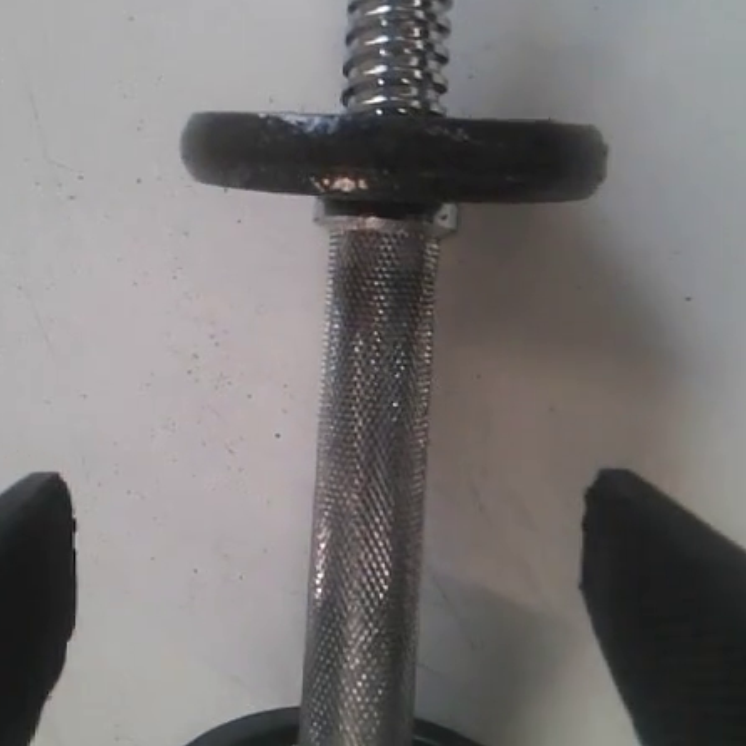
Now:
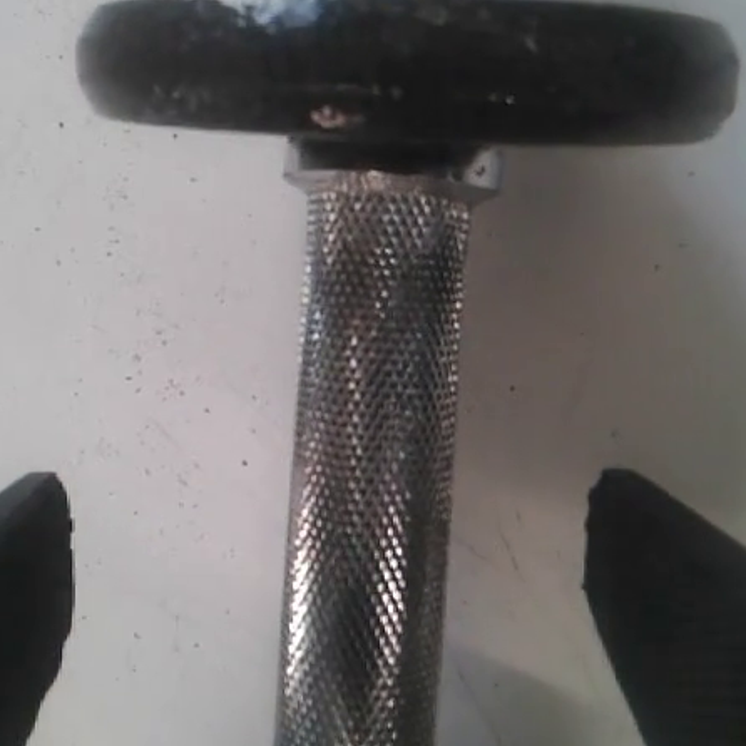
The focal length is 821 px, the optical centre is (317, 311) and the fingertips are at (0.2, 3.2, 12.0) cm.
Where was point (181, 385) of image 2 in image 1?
[229, 377]
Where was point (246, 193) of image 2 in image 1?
[278, 231]
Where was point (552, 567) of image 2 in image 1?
[510, 506]
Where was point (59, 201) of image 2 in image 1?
[135, 237]
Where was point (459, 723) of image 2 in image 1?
[443, 632]
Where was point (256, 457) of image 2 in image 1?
[287, 431]
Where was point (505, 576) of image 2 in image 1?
[474, 516]
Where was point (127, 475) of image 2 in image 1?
[188, 446]
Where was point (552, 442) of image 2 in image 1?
[509, 415]
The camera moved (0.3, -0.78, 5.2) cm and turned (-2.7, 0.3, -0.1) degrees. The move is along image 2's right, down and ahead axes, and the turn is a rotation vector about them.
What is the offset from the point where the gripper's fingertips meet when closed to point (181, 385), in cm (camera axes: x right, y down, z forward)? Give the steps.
In image 1: (229, 377)
Lens distortion: small
Corrected for the turn = (229, 377) rotated by (2.7, -0.3, 0.1) degrees = (225, 338)
Shift in y = 338 - 385 = -47 px
Pixels from centre = 338 - 311 = 27 px
Depth = (focal length * move down - pixels from centre * move ahead) / shift = (821 * (-0.78) - 27 * 5.2) / (-47) = (-640.38 - 140.4) / (-47) = -780.78 / (-47) = 16.6 cm
Right of the camera = (x - centre x) * depth / focal length = (181 - 317) * 16.6 / 821 = -2.7 cm
Down from the camera = (y - centre y) * depth / focal length = (385 - 311) * 16.6 / 821 = 1.5 cm
From the fingertips = (right, down, depth) - fingertips = (-2.7, 1.5, 16.6) - (0.2, 3.2, 12.0) = (-2.9, -1.7, 4.6) cm
Is that point where the fingertips would close? no
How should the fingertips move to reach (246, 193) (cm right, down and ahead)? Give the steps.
In image 1: (278, 231)
Lens distortion: small
Corrected for the turn = (278, 231) rotated by (2.7, -0.3, 0.1) degrees = (274, 192)
Shift in x = 274 - 246 = 28 px
Pixels from centre = 274 - 317 = -43 px
Depth = (focal length * move right - pixels from centre * move ahead) / shift = (821 * 0.3 - (-43) * 5.2) / 28 = (246.3 - (-223.6)) / 28 = 469.9 / 28 = 16.8 cm
Right of the camera = (x - centre x) * depth / focal length = (246 - 317) * 16.8 / 821 = -1.5 cm
Down from the camera = (y - centre y) * depth / focal length = (193 - 311) * 16.8 / 821 = -2.4 cm
From the fingertips = (right, down, depth) - fingertips = (-1.5, -2.4, 16.8) - (0.2, 3.2, 12.0) = (-1.7, -5.6, 4.8) cm
Is that point where the fingertips would close? no
